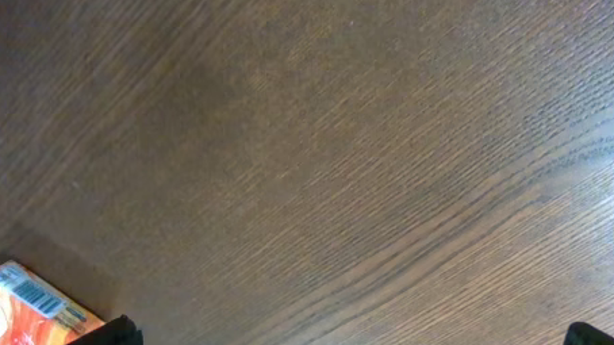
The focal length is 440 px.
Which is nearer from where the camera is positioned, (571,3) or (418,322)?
(571,3)

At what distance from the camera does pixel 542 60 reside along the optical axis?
0.197 metres

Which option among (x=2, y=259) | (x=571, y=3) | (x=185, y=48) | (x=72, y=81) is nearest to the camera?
(x=571, y=3)

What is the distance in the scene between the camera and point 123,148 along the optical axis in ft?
0.850

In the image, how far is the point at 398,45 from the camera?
0.210 m

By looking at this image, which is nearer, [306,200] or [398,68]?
[398,68]

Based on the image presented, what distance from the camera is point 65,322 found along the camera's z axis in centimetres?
28.6

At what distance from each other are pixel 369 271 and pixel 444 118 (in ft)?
0.311

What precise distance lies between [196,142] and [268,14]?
0.079 m

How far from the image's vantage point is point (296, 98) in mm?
228

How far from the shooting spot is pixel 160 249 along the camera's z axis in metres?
0.273

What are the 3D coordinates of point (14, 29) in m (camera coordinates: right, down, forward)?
(-0.157, -0.077, 0.254)

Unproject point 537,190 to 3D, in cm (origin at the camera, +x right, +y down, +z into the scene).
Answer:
(11.8, 0.9, 21.3)

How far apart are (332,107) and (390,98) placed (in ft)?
0.098

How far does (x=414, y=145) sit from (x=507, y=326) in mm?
118

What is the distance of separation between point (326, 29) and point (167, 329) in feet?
0.693

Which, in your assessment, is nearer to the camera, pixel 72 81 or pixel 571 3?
pixel 571 3

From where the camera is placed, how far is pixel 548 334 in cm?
23.3

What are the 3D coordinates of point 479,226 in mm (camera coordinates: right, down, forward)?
(92, 29, 225)

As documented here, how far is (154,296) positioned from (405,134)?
18.6cm

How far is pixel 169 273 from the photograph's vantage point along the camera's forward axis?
27.7 cm

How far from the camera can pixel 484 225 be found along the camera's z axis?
224 mm

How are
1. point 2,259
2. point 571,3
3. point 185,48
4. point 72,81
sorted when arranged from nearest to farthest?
point 571,3 < point 185,48 < point 72,81 < point 2,259
